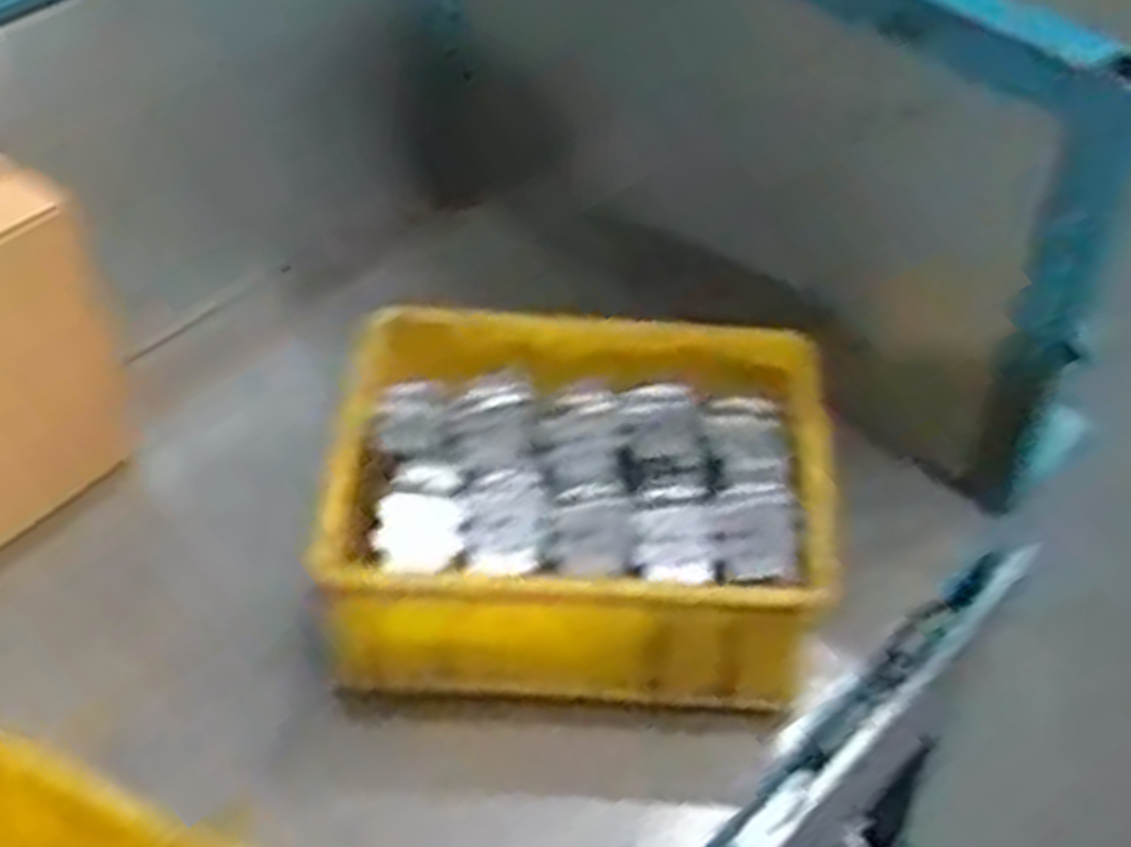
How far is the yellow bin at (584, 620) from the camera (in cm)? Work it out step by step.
Endpoints: (314, 515), (841, 515)
Real size ≈ 38.1 cm
Size in pixels = 841 − 314 = 527 px
Focal length ≈ 1470 px
Depth = focal length × real size / size in pixels = 1470 × 38.1 / 527 = 106.3 cm
